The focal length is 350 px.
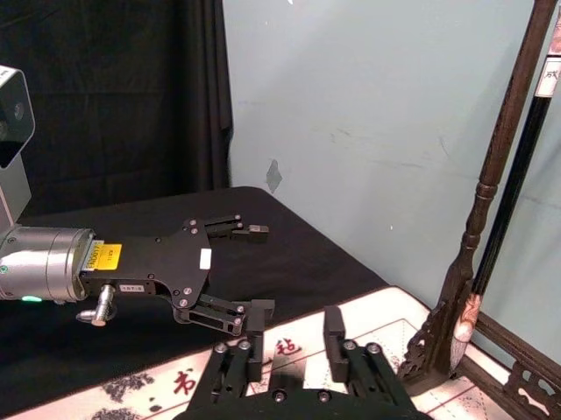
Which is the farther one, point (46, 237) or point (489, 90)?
point (489, 90)

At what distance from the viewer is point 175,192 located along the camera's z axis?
101.3cm

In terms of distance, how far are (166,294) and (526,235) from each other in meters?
0.324

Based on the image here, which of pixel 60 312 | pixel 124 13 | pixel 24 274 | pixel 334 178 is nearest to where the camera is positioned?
pixel 24 274

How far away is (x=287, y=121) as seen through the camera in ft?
2.110

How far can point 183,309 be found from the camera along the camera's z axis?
26.2 centimetres

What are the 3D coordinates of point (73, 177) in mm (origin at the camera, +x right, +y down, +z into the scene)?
(-529, -85, 882)

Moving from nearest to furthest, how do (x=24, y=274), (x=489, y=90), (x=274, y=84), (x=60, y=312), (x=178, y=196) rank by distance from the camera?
(x=24, y=274) → (x=489, y=90) → (x=60, y=312) → (x=274, y=84) → (x=178, y=196)

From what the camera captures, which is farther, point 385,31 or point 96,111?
point 96,111

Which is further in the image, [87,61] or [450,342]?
[87,61]

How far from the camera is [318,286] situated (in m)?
0.458

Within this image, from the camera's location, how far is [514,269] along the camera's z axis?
12.87 inches

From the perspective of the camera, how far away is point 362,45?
45.1 cm

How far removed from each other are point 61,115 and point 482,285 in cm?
92.1

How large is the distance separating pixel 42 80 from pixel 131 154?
0.251 metres

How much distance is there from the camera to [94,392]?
309 millimetres

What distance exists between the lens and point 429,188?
39.6cm

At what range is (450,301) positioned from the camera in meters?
0.267

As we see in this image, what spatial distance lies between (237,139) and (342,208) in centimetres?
41.6

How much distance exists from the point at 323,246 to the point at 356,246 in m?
0.055

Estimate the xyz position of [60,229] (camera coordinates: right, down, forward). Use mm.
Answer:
(-178, 16, 279)

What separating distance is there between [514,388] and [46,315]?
1.509ft

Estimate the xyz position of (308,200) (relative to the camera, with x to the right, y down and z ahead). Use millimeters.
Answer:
(54, -17, 628)
